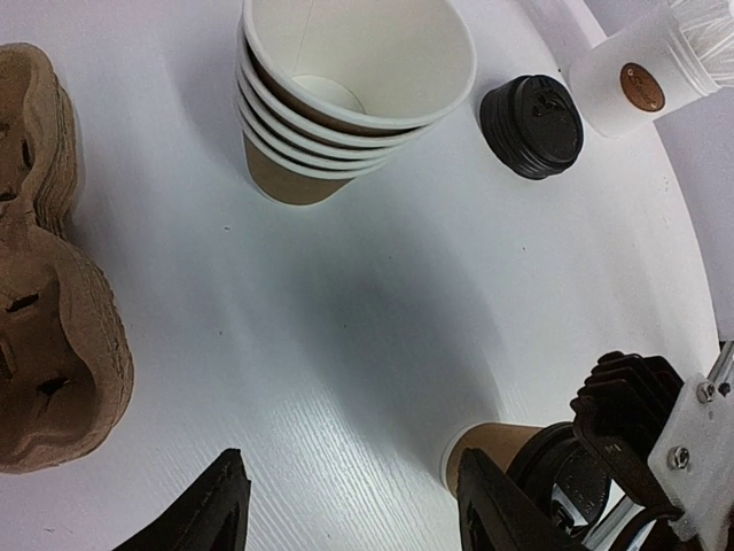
Report the depth value at the brown pulp cup carrier at (64,355).
[a] 15.9 centimeters [b] 23.0 centimeters [c] 33.3 centimeters
Answer:
[a] 15.9 centimeters
Robot: what's my move to the black lid in my own frame, on all axes?
[a] left by 13.9 centimeters, then down by 8.1 centimeters, then forward by 24.2 centimeters [b] right by 13.9 centimeters, then down by 8.1 centimeters, then forward by 24.2 centimeters [c] right by 13.9 centimeters, then up by 8.1 centimeters, then forward by 24.2 centimeters [d] left by 13.9 centimeters, then up by 8.1 centimeters, then forward by 24.2 centimeters
Answer:
[c] right by 13.9 centimeters, then up by 8.1 centimeters, then forward by 24.2 centimeters
Say whether the arm needs to shift left or right to align with the brown pulp cup carrier at (64,355).
[a] left [b] right
Answer:
[a] left
